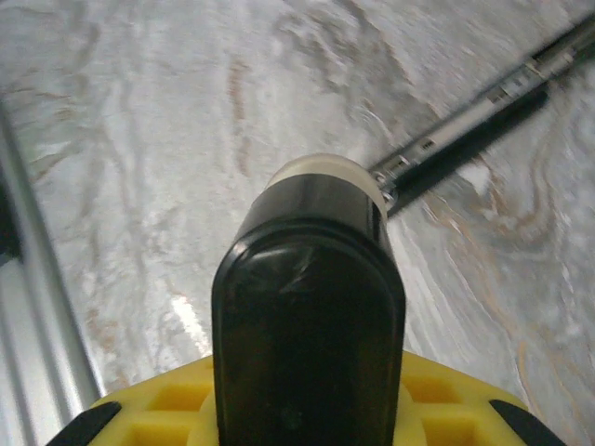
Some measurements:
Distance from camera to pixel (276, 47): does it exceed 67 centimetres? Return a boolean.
False
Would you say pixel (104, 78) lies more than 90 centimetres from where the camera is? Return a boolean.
False
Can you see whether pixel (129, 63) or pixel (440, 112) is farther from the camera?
Pixel (129, 63).
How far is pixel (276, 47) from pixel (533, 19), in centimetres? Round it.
20 centimetres.
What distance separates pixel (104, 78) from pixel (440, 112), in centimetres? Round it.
32 centimetres.
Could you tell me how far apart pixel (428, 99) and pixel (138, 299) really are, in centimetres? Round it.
26 centimetres.
